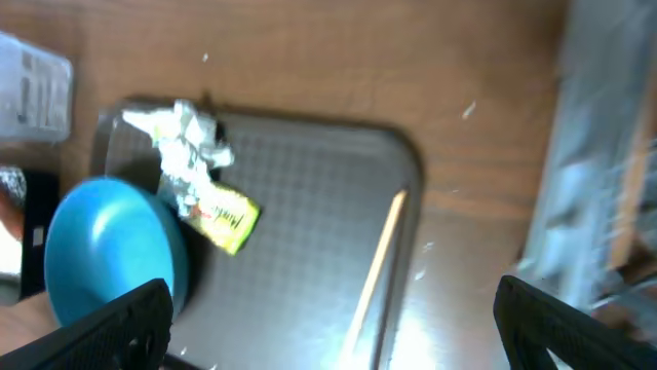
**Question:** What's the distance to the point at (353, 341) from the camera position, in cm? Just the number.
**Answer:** 31.6

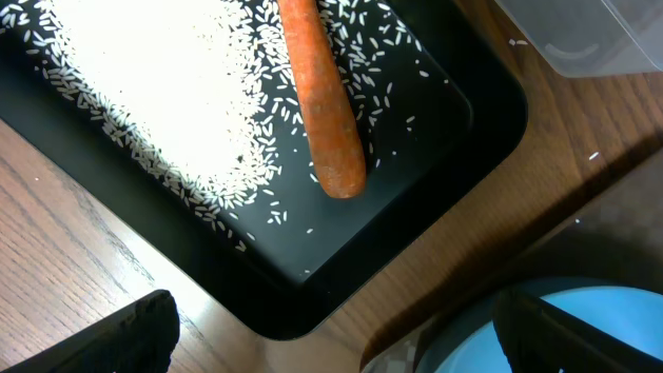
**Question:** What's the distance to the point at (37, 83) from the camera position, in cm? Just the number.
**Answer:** 18.7

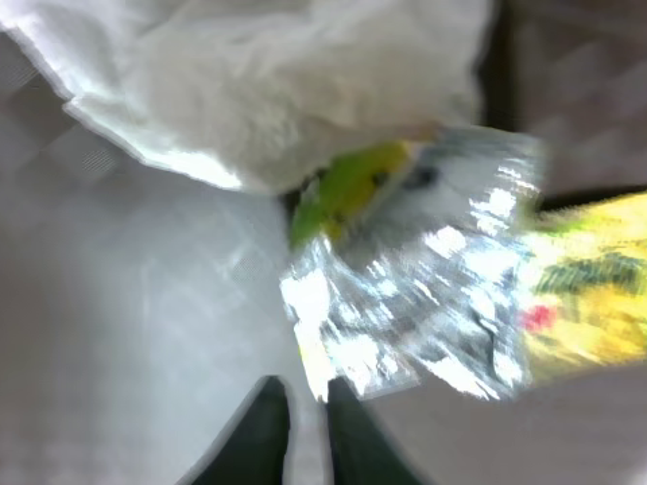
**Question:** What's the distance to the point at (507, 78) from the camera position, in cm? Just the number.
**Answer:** 11.2

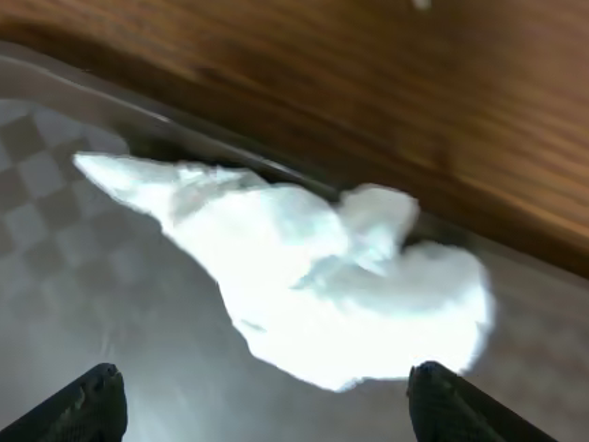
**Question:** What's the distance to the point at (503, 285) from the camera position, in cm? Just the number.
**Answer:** 17.3

